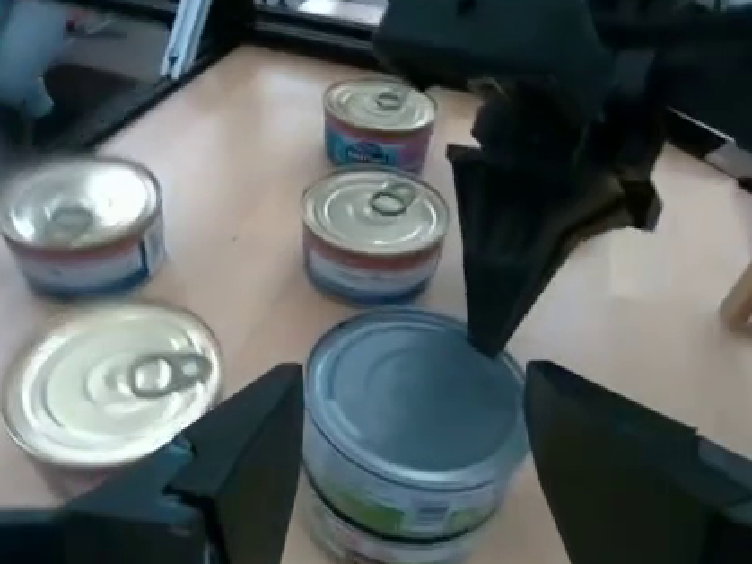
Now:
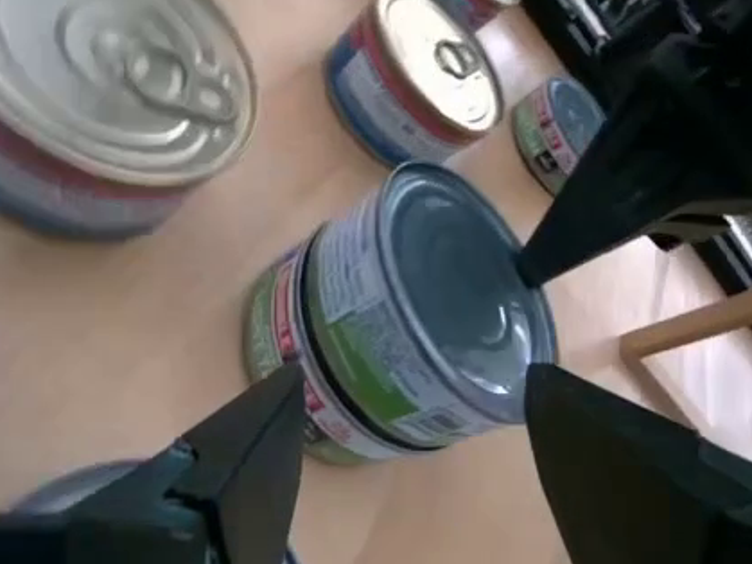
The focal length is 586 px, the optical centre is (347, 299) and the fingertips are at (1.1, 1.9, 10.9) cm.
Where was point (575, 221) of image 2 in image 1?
[482, 288]
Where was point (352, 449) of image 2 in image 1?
[411, 563]
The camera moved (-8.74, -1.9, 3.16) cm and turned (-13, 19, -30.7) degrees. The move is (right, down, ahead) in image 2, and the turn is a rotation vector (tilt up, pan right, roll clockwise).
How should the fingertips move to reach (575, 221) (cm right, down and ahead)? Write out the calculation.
In image 1: (482, 288)
Lens distortion: small
Corrected for the turn = (482, 288) rotated by (13, -19, 30.7) degrees = (316, 179)
Shift in x = 316 − 575 = -259 px
Pixels from centre = 316 − 347 = -31 px
Depth = (focal length × move right − pixels from centre × move ahead) ÷ shift = (586 × (-8.74) − (-31) × 3.16) ÷ (-259) = (-5121.64 − (-97.96)) ÷ (-259) = -5023.68 ÷ (-259) = 19.4 cm
Right of the camera = (x − centre x) × depth ÷ focal length = (575 − 347) × 19.4 ÷ 586 = 7.5 cm
Down from the camera = (y − centre y) × depth ÷ focal length = (221 − 299) × 19.4 ÷ 586 = -2.6 cm
From the fingertips = (right, down, depth) − fingertips = (7.5, -2.6, 19.4) − (1.1, 1.9, 10.9) = (6.4, -4.5, 8.5) cm
Between the fingers? no
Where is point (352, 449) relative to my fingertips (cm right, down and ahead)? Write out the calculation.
In image 1: (411, 563)
Lens distortion: small
Corrected for the turn = (411, 563) rotated by (13, -19, 30.7) degrees = (117, 375)
Shift in x = 117 − 352 = -235 px
Pixels from centre = 117 − 347 = -230 px
Depth = (focal length × move right − pixels from centre × move ahead) ÷ shift = (586 × (-8.74) − (-230) × 3.16) ÷ (-235) = (-5121.64 − (-726.8)) ÷ (-235) = -4394.84 ÷ (-235) = 18.7 cm
Right of the camera = (x − centre x) × depth ÷ focal length = (352 − 347) × 18.7 ÷ 586 = 0.2 cm
Down from the camera = (y − centre y) × depth ÷ focal length = (449 − 299) × 18.7 ÷ 586 = 4.8 cm
From the fingertips = (right, down, depth) − fingertips = (0.2, 4.8, 18.7) − (1.1, 1.9, 10.9) = (-0.9, 2.9, 7.8) cm
Between the fingers? no
